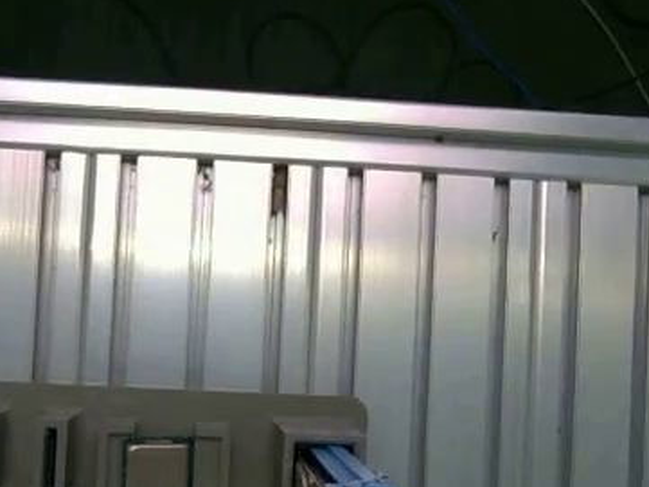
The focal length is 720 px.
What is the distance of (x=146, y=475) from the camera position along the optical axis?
33.5 centimetres

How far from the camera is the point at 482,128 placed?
1.323 ft

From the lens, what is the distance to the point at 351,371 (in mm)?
378

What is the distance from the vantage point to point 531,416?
39.2 centimetres

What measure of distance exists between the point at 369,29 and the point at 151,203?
0.997 meters

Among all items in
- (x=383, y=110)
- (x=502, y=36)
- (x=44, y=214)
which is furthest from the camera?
(x=502, y=36)

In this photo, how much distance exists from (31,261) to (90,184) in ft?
0.168

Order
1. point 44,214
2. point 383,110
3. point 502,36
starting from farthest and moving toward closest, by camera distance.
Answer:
point 502,36
point 383,110
point 44,214

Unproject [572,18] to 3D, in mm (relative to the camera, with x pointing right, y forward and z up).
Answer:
(435, 1364, 395)

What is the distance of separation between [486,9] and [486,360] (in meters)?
1.074

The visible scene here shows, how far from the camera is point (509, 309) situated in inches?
15.57

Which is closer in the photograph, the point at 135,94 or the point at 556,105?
the point at 135,94

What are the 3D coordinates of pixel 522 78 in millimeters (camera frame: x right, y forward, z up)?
(343, 1333, 287)

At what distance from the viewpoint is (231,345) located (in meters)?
0.369

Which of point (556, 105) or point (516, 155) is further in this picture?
point (556, 105)

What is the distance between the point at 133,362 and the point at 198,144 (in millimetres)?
119

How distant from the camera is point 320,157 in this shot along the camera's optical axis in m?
0.389

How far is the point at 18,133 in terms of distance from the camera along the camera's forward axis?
366 mm

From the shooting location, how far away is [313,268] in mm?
382

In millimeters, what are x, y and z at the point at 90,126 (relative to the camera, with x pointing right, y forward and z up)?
(-123, 373, 62)

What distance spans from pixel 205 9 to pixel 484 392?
1.025 m

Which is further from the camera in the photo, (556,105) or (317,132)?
(556,105)

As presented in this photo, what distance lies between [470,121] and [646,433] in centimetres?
19.4
